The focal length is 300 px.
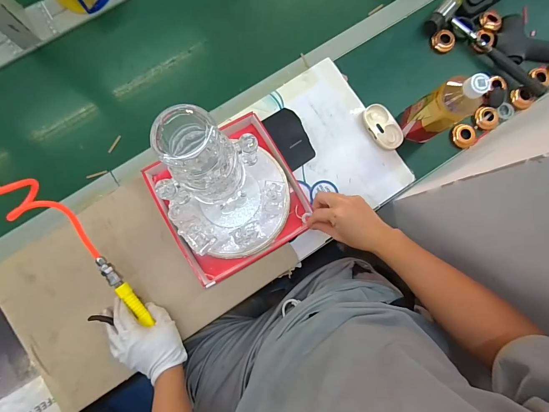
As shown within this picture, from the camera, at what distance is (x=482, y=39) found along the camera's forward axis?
2.035 ft

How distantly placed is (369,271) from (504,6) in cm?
66.9

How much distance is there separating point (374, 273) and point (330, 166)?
0.219 meters

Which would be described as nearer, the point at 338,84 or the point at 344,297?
the point at 344,297

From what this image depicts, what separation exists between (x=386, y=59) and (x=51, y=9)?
69.2 cm

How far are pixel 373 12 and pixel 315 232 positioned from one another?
487 mm

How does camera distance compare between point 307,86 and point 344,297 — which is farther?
point 307,86

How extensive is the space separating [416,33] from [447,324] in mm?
575

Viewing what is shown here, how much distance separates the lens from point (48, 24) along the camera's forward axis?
604 millimetres

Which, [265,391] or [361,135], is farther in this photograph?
[361,135]

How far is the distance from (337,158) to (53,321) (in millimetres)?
607

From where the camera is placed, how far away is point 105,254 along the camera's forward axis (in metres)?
0.560

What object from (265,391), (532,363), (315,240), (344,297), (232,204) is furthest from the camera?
(315,240)

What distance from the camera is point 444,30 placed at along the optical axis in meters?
0.628

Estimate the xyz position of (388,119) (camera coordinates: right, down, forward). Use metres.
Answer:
(0.223, -0.170, 0.598)

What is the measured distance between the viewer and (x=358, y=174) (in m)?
0.600

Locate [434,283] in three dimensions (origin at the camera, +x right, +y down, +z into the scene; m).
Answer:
(0.212, 0.103, 0.403)

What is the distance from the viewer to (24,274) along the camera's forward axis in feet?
1.829

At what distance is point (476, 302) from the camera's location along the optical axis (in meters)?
0.374

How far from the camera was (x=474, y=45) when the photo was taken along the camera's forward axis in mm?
637

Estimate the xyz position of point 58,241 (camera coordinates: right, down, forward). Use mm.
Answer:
(-396, 66, 559)

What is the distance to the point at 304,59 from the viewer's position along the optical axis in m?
0.625

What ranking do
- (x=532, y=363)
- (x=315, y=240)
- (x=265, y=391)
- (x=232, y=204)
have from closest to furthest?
(x=532, y=363) → (x=265, y=391) → (x=232, y=204) → (x=315, y=240)
